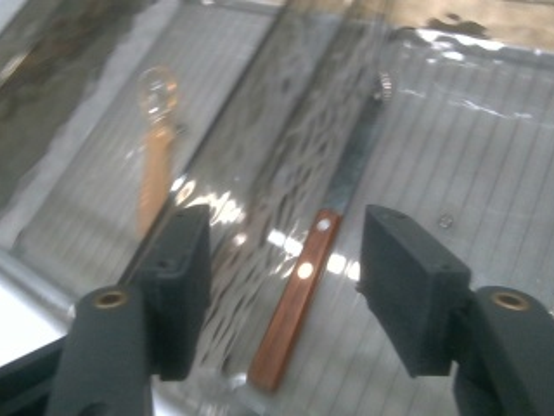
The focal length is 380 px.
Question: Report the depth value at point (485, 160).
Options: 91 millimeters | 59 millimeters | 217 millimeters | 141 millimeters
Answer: 217 millimeters

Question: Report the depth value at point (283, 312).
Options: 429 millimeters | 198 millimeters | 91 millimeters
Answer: 198 millimeters

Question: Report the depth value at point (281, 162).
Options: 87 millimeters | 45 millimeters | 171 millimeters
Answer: 171 millimeters

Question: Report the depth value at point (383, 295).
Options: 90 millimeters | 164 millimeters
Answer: 90 millimeters

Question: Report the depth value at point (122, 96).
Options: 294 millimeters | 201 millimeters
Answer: 294 millimeters

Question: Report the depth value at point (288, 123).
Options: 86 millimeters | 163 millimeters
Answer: 163 millimeters

